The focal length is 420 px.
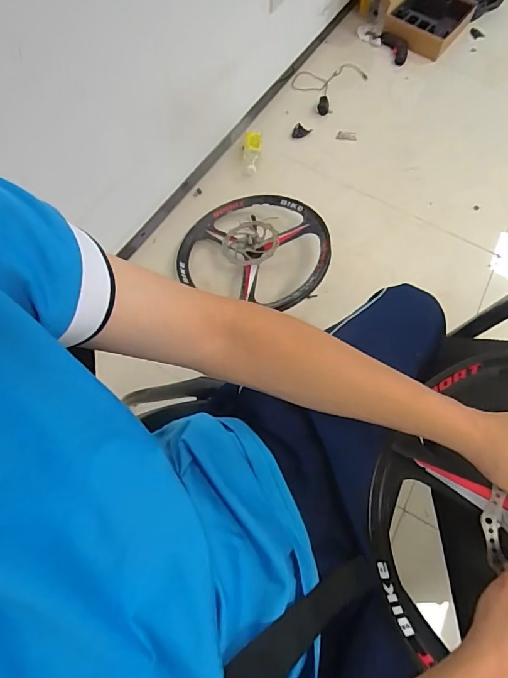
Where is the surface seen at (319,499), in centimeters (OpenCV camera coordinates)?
(7.2, 17.1, 45.9)

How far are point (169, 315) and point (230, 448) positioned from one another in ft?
0.61

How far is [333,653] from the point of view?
0.42m

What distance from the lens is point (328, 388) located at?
1.193 ft

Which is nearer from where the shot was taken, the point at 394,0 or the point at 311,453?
the point at 311,453

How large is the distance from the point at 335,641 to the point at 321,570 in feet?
0.21

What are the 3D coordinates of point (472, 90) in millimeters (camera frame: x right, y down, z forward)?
(871, -992, 1528)

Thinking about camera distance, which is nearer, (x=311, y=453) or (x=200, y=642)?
(x=200, y=642)

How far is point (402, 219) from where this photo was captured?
1.25 meters

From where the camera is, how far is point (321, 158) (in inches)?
53.88

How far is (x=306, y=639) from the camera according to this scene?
354 mm

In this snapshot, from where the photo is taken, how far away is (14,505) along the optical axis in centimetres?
23.7

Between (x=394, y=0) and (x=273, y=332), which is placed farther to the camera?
(x=394, y=0)

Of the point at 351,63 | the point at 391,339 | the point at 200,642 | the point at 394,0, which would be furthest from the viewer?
the point at 394,0

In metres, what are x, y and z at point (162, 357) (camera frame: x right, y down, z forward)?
(-0.072, 0.013, 0.344)

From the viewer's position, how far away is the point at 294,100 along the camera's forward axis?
148.6 cm

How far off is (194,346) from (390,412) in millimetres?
179

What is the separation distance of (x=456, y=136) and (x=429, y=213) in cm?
42.7

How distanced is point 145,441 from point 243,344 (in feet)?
0.34

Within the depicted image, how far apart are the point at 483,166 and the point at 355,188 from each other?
48.8cm

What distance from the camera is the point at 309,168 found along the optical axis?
1356mm

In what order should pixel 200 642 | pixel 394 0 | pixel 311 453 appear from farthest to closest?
pixel 394 0 > pixel 311 453 > pixel 200 642

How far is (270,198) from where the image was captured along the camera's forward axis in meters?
1.21
